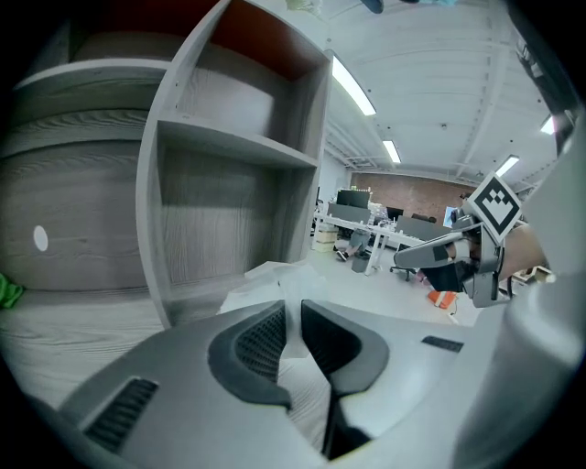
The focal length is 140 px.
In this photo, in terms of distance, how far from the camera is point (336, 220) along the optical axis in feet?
7.644

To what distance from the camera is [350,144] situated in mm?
3048

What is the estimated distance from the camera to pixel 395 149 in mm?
2319

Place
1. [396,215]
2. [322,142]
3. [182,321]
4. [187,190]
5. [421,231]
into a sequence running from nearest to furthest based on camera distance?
[182,321] < [187,190] < [322,142] < [421,231] < [396,215]

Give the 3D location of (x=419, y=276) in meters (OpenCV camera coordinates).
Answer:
(2.499, 0.812, 2.100)

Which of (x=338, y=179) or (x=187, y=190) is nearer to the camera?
(x=187, y=190)

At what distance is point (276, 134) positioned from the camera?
0.952 ft

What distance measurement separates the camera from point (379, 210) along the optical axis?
2.065m

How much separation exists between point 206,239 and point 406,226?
2.107 meters

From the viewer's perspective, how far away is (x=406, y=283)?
6.057 feet

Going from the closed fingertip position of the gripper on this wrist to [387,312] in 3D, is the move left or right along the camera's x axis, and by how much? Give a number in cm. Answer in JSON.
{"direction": "right", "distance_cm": 102.4}

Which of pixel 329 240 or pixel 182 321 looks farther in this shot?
pixel 329 240

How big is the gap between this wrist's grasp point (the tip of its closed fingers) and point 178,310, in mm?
221

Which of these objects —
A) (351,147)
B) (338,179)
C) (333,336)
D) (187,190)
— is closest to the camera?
(333,336)

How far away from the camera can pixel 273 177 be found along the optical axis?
1.048 ft

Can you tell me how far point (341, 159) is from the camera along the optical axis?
3894 millimetres

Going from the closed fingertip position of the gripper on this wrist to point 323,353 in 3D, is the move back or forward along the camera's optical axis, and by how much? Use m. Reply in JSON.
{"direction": "back", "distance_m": 0.038}

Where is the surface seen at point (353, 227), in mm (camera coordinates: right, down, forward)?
(980, -120, 2116)

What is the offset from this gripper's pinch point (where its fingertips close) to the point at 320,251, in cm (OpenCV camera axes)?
(54.9, 27.4, 259.7)

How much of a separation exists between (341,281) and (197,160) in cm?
192.5

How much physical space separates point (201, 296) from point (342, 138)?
3872mm

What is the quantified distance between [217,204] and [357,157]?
14.827 ft

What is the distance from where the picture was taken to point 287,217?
1.016 feet

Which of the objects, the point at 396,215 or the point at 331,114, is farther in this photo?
the point at 396,215

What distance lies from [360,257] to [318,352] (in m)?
2.232

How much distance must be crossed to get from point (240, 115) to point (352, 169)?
5.197 metres

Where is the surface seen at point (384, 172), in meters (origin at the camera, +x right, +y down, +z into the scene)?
(2.952, -2.026, 3.786)
